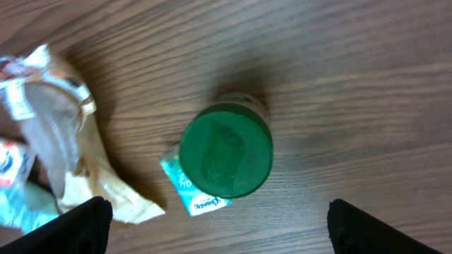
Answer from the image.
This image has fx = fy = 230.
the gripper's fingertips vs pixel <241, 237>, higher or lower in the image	higher
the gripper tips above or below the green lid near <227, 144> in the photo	below
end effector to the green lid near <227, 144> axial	6 centimeters
